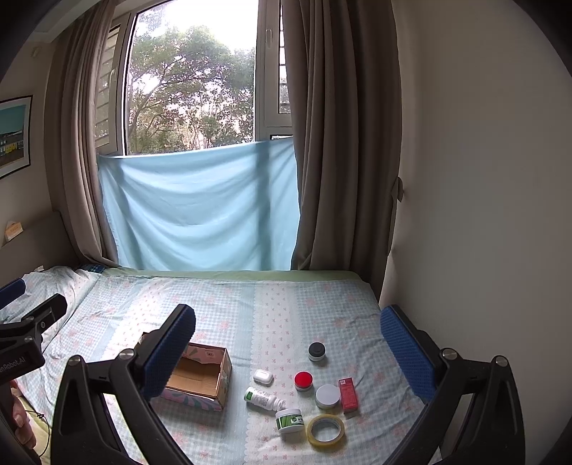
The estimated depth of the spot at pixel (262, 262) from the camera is 4.3 ft.
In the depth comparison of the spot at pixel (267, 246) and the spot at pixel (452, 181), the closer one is the spot at pixel (452, 181).
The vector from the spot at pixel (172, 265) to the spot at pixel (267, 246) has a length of 2.1 ft.
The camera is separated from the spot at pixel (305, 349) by 2.2 ft.
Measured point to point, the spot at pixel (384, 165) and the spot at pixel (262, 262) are 2.8 ft apart.
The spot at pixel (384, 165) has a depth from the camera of 2.7 ft.
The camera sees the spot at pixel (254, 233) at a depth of 4.0 ft.
